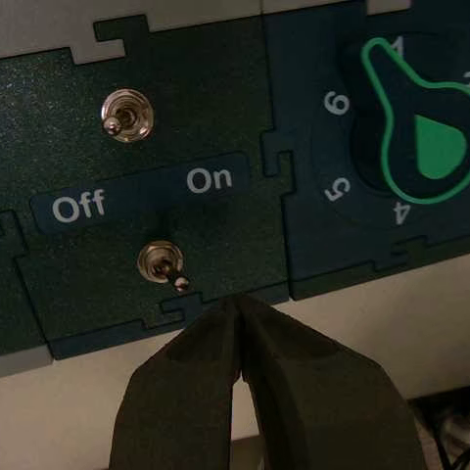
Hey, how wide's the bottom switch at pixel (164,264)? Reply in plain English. From the image, the width of the bottom switch at pixel (164,264) is estimated at 1.8 centimetres.
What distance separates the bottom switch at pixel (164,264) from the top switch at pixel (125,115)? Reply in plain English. A string stretched from the bottom switch at pixel (164,264) to the top switch at pixel (125,115) would measure 5.4 centimetres.
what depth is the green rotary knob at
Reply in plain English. Relative to the camera, the green rotary knob sits at a depth of 14.0 centimetres.
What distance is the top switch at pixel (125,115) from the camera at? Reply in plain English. The top switch at pixel (125,115) sits 13.9 centimetres from the camera.
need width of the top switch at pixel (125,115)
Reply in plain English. Measured across, the top switch at pixel (125,115) comes to 1.7 centimetres.
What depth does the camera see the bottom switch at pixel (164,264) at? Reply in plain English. Along the camera's viewing axis, the bottom switch at pixel (164,264) is 15.7 centimetres out.
